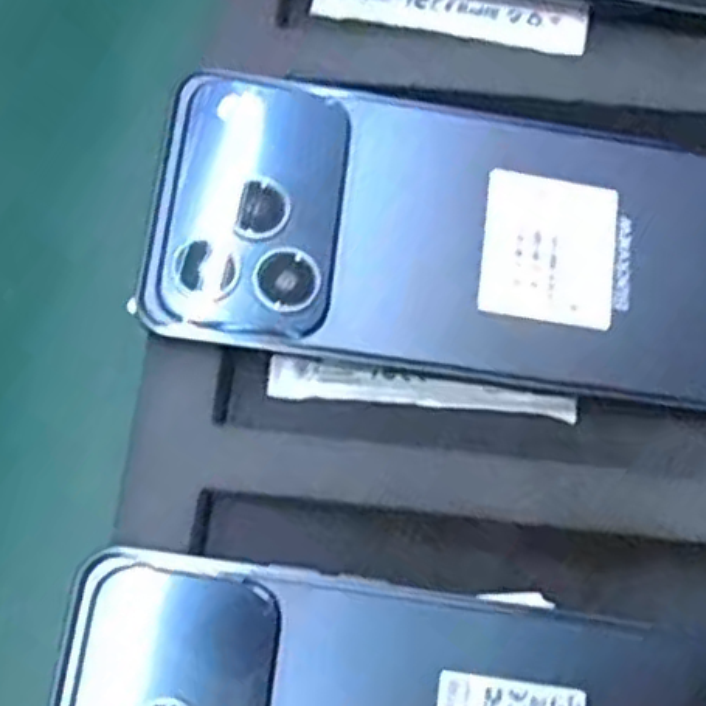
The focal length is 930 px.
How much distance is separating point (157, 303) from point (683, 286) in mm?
140

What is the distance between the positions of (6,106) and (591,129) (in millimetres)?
180

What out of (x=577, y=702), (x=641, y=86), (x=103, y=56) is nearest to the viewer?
(x=577, y=702)

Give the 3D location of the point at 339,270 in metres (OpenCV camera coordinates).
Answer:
(-0.004, -0.021, 0.243)

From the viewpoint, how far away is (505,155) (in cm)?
25.5

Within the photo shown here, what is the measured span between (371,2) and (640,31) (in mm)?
83

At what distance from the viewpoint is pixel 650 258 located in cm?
25.4

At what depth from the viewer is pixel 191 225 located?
0.772ft

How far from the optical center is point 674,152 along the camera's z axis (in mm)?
261

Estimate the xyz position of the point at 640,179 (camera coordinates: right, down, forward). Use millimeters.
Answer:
(79, -48, 259)

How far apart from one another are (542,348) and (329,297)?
0.057m

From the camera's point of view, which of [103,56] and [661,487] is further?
[103,56]

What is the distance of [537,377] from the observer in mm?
241

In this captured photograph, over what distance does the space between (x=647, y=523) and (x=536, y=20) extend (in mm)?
158

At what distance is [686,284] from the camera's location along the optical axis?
254 mm

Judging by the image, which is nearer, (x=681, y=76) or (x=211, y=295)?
(x=211, y=295)

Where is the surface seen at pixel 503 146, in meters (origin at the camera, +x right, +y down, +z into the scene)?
(0.041, -0.056, 0.255)

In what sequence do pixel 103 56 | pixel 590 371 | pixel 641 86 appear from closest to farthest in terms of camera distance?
pixel 590 371 → pixel 641 86 → pixel 103 56

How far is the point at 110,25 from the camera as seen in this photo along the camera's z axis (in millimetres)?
304

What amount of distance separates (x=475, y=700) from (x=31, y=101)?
0.730 ft

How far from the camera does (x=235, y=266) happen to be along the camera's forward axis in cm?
23.4

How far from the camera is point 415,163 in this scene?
0.253 meters

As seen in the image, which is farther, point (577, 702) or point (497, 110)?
point (497, 110)
